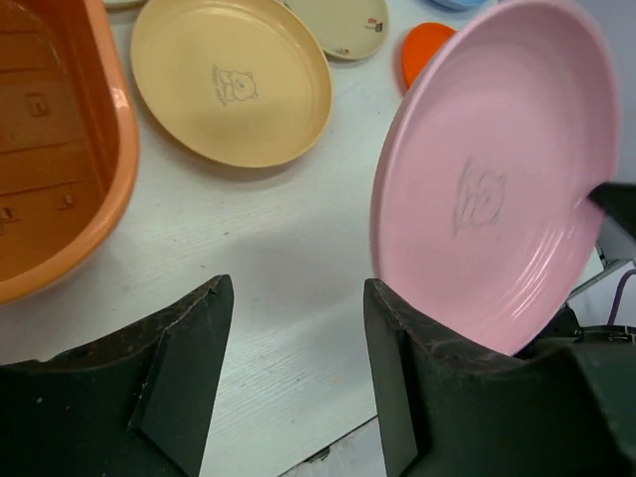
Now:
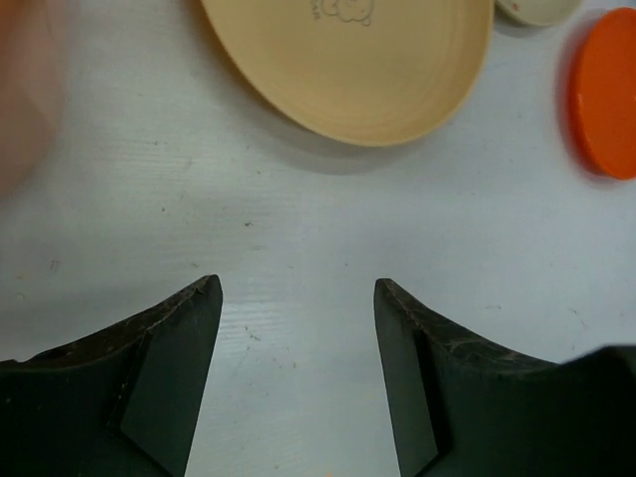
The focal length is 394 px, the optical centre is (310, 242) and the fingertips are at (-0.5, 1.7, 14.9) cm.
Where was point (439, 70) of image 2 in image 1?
[310, 106]
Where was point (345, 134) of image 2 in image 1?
[267, 162]
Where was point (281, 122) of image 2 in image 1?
[226, 169]
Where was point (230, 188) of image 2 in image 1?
[209, 217]
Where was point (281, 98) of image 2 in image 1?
[221, 156]
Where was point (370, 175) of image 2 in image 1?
[291, 181]
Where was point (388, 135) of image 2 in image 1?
[293, 152]
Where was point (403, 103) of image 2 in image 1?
[295, 132]
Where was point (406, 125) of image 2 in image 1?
[300, 144]
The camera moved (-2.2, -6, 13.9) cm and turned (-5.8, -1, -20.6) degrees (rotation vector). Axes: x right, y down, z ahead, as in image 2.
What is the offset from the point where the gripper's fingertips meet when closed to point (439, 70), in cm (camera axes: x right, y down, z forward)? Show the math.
Match in image 1: (310, 106)
Lens distortion: small
With the camera's turn undone = (310, 106) rotated by (5.8, 1, 20.6) degrees = (374, 71)
Disparity in x = 374 - 439 = -65 px
Pixels from centre = 374 - 310 = 64 px
Depth = (focal length · move right - pixels from centre · move ahead) / disparity = (394 · (-2.2) - 64 · 13.9) / (-65) = (-866.8 - 889.6) / (-65) = -1756.4 / (-65) = 27.0 cm
Right of the camera ≈ 9.0 cm
Down from the camera ≈ -12.0 cm
From the fingertips = (right, down, depth) - fingertips = (9.0, -12.0, 27.0) - (-0.5, 1.7, 14.9) = (9.5, -13.7, 12.1) cm
Between the fingers? no
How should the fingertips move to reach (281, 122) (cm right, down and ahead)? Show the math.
Match in image 1: (226, 169)
Lens distortion: small
With the camera's turn undone = (226, 169) rotated by (5.8, 1, 20.6) degrees = (270, 103)
Disparity in y = 103 - 122 = -19 px
Pixels from centre = 103 - 242 = -139 px
Depth = (focal length · move down - pixels from centre · move ahead) / disparity = (394 · (-6) - (-139) · 13.9) / (-19) = (-2364 - (-1932.1)) / (-19) = -431.9 / (-19) = 22.7 cm
Right of the camera = (x - centre x) · depth / focal length = (281 - 310) · 22.7 / 394 = -1.7 cm
Down from the camera = (y - centre y) · depth / focal length = (122 - 242) · 22.7 / 394 = -6.9 cm
From the fingertips = (right, down, depth) - fingertips = (-1.7, -6.9, 22.7) - (-0.5, 1.7, 14.9) = (-1.2, -8.6, 7.8) cm
Between the fingers? no
